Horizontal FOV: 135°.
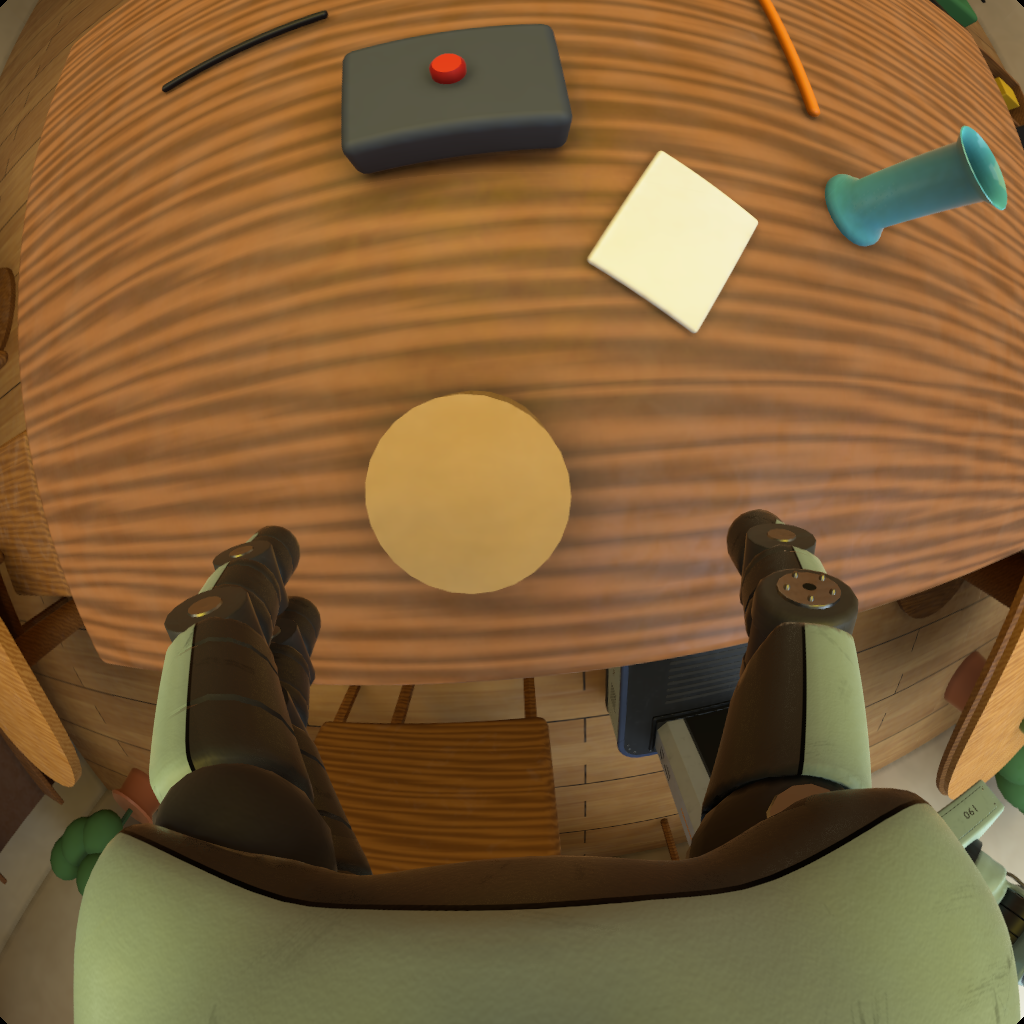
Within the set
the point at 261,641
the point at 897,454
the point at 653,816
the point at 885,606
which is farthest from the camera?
the point at 653,816

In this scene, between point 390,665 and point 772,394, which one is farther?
point 390,665

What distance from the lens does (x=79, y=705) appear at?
1455 millimetres

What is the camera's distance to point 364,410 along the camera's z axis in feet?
0.817

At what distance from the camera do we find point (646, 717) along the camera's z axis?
1008 millimetres

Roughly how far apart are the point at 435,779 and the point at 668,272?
70.3cm

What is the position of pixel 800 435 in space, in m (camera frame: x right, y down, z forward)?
(0.202, -0.054, 0.254)

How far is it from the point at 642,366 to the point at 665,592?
15.4 centimetres

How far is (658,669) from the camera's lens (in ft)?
3.144

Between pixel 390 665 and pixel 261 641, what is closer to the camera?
pixel 261 641

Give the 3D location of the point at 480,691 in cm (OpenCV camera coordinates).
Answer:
(-9.9, 56.7, 128.7)

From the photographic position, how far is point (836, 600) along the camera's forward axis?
0.251ft

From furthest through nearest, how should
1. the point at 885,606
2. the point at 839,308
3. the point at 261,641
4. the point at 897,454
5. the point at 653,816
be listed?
1. the point at 653,816
2. the point at 885,606
3. the point at 897,454
4. the point at 839,308
5. the point at 261,641

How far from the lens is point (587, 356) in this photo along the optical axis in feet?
0.790

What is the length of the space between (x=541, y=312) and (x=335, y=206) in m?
0.150

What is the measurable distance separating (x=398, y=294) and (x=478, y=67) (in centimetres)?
15.0

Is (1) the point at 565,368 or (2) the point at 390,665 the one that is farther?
(2) the point at 390,665

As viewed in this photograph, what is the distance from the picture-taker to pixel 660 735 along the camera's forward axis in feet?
3.202

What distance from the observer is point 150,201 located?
0.191 meters

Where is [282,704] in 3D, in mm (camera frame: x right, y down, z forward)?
(-41, 35, 65)

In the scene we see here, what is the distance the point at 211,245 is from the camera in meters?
0.209

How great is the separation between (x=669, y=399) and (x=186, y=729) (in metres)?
0.269

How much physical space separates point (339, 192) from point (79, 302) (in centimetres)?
27.0
